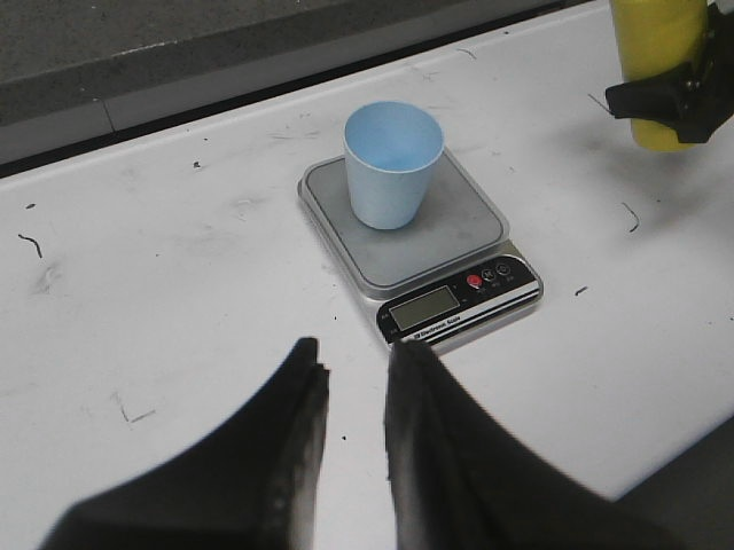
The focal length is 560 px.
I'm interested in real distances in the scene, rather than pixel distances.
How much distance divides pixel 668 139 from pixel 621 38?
9.5cm

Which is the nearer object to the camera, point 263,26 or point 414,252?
point 414,252

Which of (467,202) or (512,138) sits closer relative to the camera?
(467,202)

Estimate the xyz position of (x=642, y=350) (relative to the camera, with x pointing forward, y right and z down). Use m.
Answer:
(0.454, 0.220, 0.081)

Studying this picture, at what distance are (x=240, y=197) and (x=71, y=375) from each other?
0.665 feet

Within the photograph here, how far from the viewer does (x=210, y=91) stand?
57.1cm

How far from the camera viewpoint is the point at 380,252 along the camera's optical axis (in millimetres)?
449

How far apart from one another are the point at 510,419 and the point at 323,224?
0.689ft

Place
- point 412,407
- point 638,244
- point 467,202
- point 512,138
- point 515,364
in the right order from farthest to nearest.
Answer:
point 512,138
point 638,244
point 467,202
point 515,364
point 412,407

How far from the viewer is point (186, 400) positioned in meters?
0.407

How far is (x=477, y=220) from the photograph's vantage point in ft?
1.564

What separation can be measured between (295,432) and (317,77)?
59.0 centimetres

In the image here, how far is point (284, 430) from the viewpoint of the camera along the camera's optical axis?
81mm

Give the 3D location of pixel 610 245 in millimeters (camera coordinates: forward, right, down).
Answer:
(516, 222, -3)

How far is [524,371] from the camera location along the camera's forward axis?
17.15 inches

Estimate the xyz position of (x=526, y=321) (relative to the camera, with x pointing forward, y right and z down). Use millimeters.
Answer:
(462, 130, 59)

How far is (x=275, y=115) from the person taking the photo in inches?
23.35

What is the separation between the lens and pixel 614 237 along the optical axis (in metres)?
0.522

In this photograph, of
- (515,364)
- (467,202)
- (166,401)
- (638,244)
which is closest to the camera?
(166,401)

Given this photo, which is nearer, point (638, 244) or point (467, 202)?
point (467, 202)

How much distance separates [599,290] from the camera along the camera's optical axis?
48.6 cm

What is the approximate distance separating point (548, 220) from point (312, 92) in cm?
28.7

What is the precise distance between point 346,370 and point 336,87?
13.30 inches
